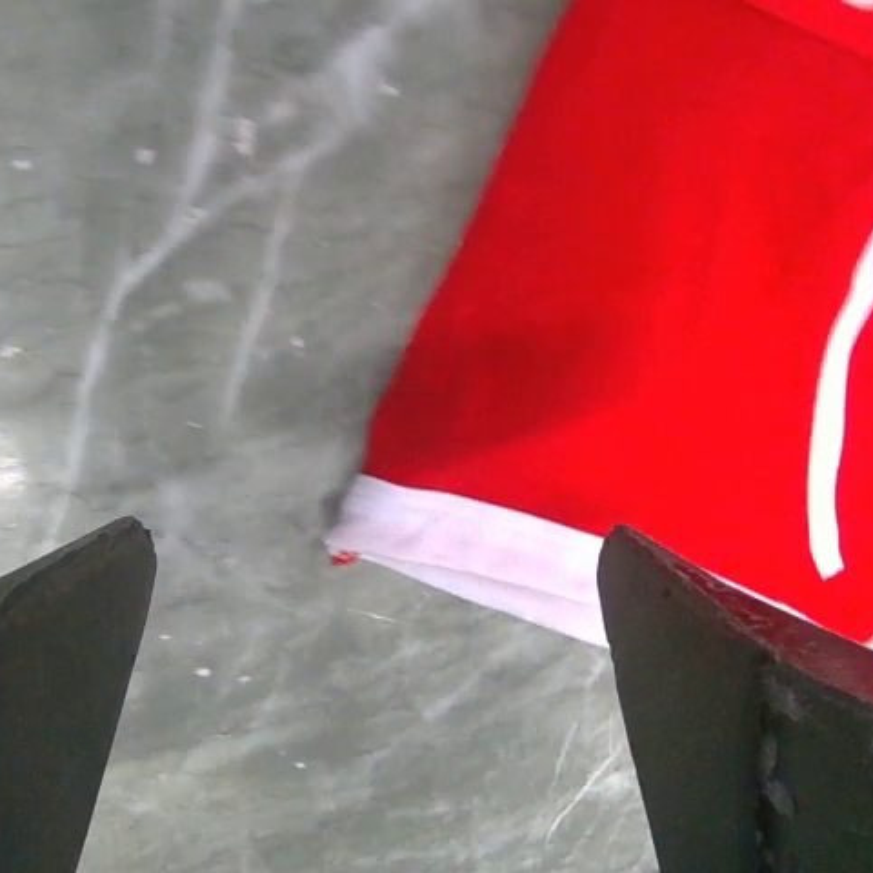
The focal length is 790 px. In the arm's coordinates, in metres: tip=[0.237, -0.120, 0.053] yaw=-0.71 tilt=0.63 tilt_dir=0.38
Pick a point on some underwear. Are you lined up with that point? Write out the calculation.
Underwear: at (793, 346)
Going straight down, the gripper lands at: (318, 453)
Gap right in the image ≈ 0.129 m
Gap up in the image ≈ 0.022 m
Image right, in the arm's axes = (cos(yaw), sin(yaw)) = (cos(-0.71), sin(-0.71)) = (0.758, -0.652)
Image up, in the arm's axes = (-sin(yaw), cos(yaw)) = (0.652, 0.758)
Move = gap right × image right + gap up × image up = 0.129 × (0.758, -0.652) + 0.022 × (0.652, 0.758) = (0.112, -0.067) m
Target = tip + move = (0.237, -0.120) + (0.112, -0.067) = (0.349, -0.187) m
Distance to move = √(0.112² + (-0.067)²) = 0.131 m
Lined up (within 0.02 m)? 0.131 ≥ 0.02, so no
